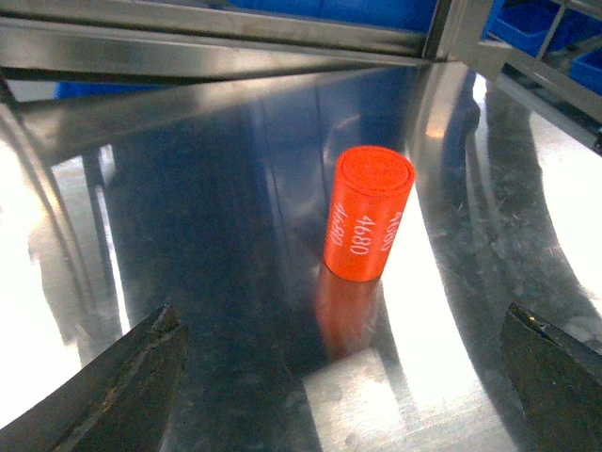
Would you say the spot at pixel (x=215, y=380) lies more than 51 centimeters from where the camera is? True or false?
false
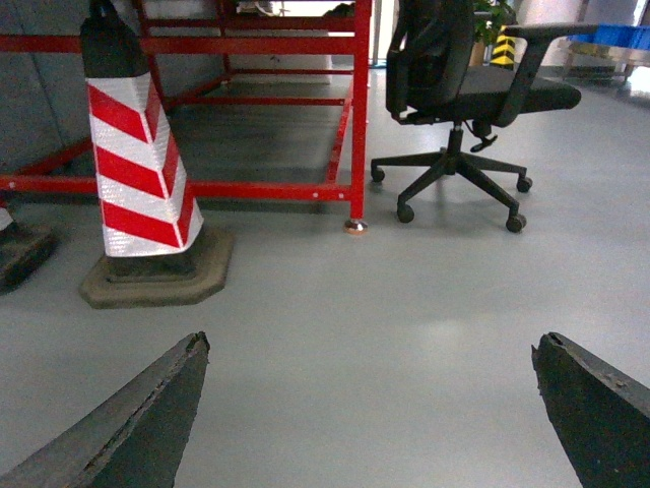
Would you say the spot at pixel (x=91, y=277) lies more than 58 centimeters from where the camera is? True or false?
true
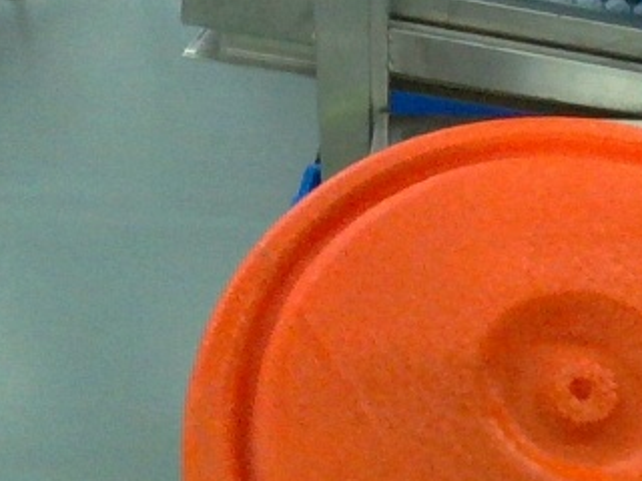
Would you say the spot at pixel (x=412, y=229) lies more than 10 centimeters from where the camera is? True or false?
false
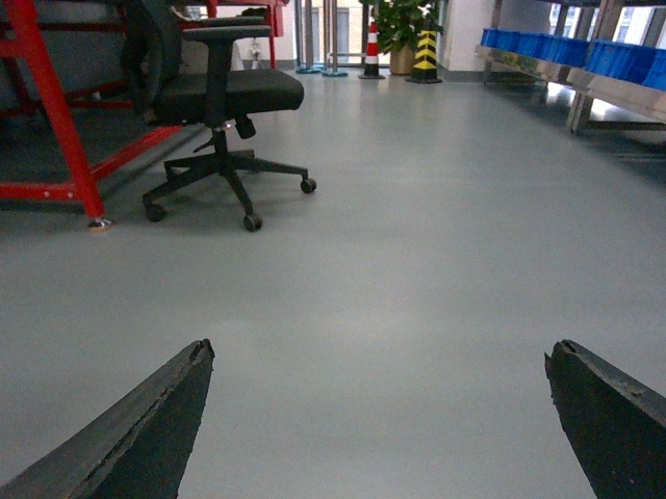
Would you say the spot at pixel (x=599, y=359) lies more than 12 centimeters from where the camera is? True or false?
false
